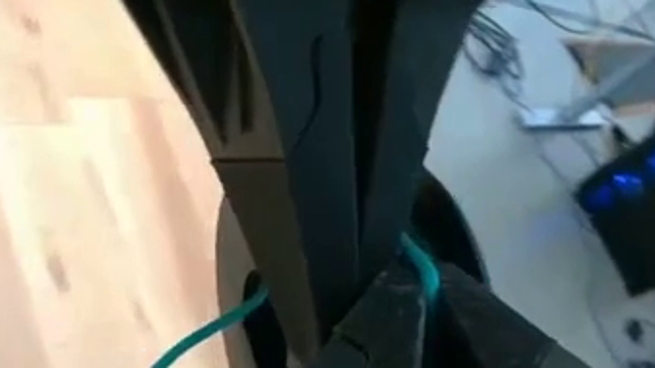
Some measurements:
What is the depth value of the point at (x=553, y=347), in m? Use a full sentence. Along the camera's viewing axis, the point at (x=553, y=347) is 0.072 meters out.
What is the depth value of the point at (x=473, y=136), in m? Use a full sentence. Along the camera's viewing axis, the point at (x=473, y=136) is 2.090 meters out.
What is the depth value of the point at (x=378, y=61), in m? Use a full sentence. Along the camera's viewing axis, the point at (x=378, y=61) is 0.105 meters out.
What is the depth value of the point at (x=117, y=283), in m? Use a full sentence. Along the camera's viewing axis, the point at (x=117, y=283) is 0.277 meters out.
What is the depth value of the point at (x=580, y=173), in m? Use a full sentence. Along the camera's viewing axis, the point at (x=580, y=173) is 2.440 meters out.
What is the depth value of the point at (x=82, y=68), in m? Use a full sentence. Along the camera's viewing axis, the point at (x=82, y=68) is 0.327 meters out.
